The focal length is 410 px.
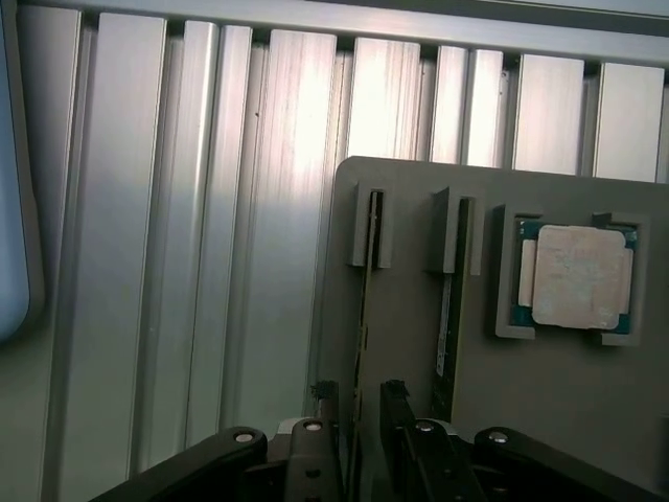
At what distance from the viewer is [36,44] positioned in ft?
0.614

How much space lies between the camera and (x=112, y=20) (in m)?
0.189

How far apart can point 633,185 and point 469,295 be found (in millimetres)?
93

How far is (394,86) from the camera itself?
0.193 m

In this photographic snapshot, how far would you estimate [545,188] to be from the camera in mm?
187

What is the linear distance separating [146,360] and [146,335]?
0.45 inches

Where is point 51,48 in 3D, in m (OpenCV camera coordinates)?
(-0.130, -0.096, 0.188)

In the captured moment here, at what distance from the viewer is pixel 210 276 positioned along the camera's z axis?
0.622ft

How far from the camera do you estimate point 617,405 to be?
0.613 feet

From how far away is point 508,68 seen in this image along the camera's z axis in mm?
196

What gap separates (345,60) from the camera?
0.647ft

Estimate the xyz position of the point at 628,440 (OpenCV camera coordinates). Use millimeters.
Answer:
(136, 85, 187)

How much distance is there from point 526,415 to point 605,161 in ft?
0.411

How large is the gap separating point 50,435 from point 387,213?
183 millimetres

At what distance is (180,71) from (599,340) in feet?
0.744

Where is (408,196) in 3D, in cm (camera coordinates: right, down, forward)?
(3.4, -2.7, 18.7)

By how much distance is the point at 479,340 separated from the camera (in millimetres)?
185

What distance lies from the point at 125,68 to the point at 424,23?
14.2 centimetres
